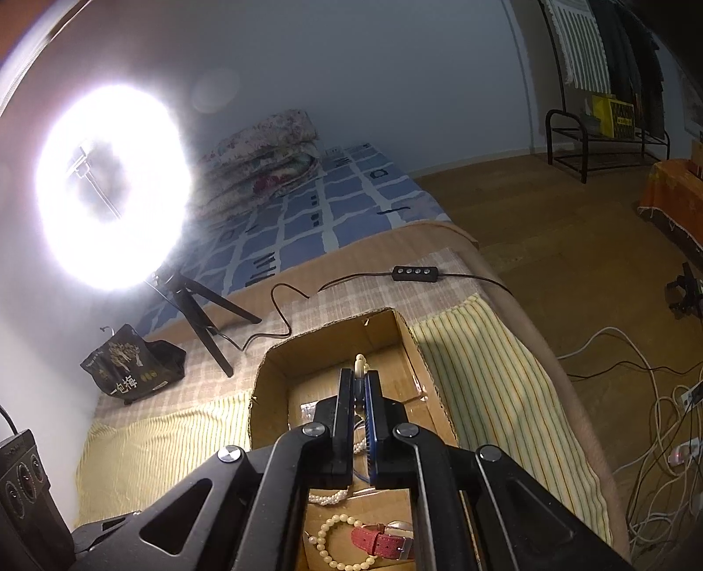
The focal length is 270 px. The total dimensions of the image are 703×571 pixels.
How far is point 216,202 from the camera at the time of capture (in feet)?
3.145

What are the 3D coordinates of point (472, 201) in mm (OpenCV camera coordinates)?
(564, -492, 1125)

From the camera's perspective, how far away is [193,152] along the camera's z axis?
3.806 feet

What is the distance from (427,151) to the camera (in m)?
1.397

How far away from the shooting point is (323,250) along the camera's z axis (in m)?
0.580

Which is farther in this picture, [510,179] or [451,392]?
[510,179]

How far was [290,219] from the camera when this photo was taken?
2.596ft

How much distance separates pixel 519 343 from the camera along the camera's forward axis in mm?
262

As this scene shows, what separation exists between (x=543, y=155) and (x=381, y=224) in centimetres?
166.7

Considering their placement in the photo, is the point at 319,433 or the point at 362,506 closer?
the point at 319,433

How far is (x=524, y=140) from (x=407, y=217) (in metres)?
1.596

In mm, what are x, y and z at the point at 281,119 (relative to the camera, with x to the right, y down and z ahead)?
(-272, -701, 820)

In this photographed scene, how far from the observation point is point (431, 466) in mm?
60

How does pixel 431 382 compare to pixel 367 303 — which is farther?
pixel 367 303

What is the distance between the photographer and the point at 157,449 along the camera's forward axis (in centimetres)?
32.1

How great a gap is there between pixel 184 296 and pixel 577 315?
0.925 m

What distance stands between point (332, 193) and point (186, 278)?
1.955ft

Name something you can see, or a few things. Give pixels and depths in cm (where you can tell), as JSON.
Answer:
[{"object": "box", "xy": [263, 364], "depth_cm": 29.5}, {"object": "cream bead bracelet", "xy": [321, 537]}]
